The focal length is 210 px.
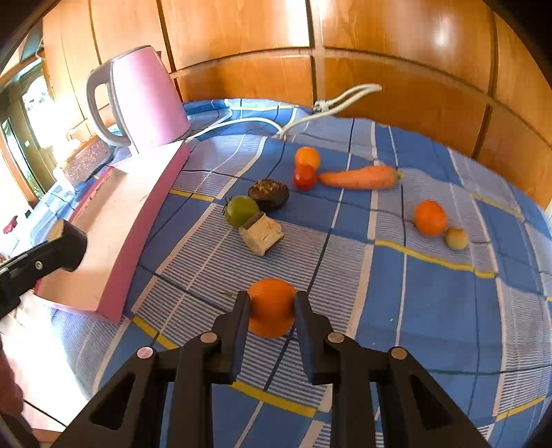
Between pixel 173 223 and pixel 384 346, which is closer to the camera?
pixel 384 346

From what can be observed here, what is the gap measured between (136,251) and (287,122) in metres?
0.354

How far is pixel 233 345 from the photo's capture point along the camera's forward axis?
7.8 cm

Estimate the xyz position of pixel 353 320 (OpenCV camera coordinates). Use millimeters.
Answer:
(60, 59, 140)

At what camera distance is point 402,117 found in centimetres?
31.7

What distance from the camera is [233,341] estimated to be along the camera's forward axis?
0.079m

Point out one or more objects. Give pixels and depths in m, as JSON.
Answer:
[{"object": "orange", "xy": [271, 306], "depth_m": 0.115}, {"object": "blue cloth", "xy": [431, 310], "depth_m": 0.133}]

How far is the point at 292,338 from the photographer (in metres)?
0.137

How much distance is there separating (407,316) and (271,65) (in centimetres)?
48.9

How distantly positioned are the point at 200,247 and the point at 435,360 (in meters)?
0.229

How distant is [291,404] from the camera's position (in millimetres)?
106

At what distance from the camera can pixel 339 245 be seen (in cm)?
18.7

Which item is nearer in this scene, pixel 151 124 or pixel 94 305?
pixel 94 305

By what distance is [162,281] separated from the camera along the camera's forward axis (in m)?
0.172

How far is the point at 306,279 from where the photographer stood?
0.549ft

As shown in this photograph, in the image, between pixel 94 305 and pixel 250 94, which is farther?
pixel 250 94

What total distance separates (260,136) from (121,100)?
0.908ft

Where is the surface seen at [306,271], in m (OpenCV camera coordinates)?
(0.029, 0.026, 0.173)
